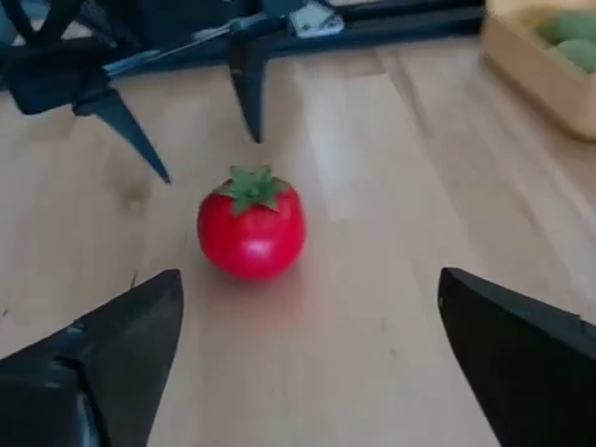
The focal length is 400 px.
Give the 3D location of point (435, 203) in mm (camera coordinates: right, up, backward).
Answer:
(104, 16, -317)

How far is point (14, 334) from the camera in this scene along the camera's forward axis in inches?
10.09

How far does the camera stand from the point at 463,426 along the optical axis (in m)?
0.216

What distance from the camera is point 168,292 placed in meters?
0.094

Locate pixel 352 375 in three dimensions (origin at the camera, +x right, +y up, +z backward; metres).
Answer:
(0.031, -0.087, -0.234)

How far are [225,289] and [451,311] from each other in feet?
0.636

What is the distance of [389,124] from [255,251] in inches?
8.28

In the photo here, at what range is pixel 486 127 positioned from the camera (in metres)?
0.372

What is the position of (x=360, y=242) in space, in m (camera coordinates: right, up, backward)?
(0.045, -0.014, -0.295)

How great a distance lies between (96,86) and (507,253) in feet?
0.934

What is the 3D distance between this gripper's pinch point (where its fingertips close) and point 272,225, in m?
0.134

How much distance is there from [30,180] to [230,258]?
0.803 feet

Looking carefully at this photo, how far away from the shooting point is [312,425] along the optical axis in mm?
218

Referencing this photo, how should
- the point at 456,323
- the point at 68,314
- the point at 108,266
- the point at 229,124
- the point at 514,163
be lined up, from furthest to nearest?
the point at 229,124, the point at 514,163, the point at 108,266, the point at 68,314, the point at 456,323

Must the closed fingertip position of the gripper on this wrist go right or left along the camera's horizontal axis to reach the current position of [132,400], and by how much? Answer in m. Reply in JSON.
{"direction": "left", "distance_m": 0.036}

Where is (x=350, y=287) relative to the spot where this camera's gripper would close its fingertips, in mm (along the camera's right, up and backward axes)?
(32, -24, -162)

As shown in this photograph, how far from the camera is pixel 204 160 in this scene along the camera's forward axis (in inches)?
14.26

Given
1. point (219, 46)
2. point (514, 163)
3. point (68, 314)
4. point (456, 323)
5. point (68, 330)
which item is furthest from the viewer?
point (219, 46)

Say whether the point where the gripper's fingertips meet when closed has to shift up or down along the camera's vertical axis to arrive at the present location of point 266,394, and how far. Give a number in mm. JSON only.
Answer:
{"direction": "down", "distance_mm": 78}

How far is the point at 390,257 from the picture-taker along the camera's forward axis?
286 mm

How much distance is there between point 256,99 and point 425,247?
0.522 feet

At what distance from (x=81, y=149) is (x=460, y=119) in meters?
0.362

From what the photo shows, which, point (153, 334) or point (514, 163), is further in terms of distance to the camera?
point (514, 163)

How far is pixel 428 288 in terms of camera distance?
10.61 inches

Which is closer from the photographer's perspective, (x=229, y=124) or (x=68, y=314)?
(x=68, y=314)

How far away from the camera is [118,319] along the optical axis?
0.246ft

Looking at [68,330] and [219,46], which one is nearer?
[68,330]
